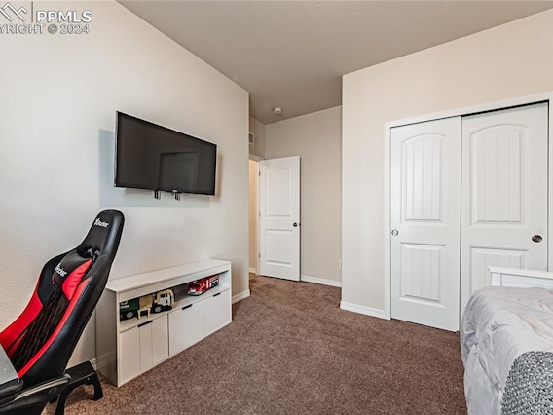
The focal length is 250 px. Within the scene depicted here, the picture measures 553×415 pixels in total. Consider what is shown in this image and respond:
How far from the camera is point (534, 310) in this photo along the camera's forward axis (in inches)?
43.5

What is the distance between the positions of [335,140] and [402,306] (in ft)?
8.08

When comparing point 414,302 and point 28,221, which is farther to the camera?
point 414,302

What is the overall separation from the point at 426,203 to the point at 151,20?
9.88 feet

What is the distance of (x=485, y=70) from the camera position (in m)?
2.18

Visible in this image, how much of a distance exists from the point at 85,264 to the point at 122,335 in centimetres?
84

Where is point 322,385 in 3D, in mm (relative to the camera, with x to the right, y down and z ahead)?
(303, 1157, 1623)

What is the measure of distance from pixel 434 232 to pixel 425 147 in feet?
2.79

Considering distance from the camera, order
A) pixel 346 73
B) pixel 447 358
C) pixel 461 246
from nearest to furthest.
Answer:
pixel 447 358 < pixel 461 246 < pixel 346 73

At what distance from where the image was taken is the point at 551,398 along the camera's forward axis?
625mm

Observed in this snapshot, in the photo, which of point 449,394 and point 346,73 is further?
point 346,73

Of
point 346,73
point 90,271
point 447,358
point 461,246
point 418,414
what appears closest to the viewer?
point 90,271

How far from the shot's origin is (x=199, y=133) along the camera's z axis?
266cm

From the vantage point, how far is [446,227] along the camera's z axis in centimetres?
238

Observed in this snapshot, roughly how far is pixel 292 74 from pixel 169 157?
1731mm

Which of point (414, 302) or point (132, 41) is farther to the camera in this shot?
point (414, 302)

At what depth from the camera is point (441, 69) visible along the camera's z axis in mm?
2372

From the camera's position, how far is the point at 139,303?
1.86 m

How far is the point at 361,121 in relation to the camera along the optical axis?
2.81 m

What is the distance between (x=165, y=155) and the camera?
2180 mm

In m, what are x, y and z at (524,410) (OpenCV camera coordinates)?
(0.68, 0.55, 0.67)

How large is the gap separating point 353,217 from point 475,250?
1.15 meters

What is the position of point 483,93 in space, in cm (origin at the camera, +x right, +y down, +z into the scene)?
(184, -102, 219)
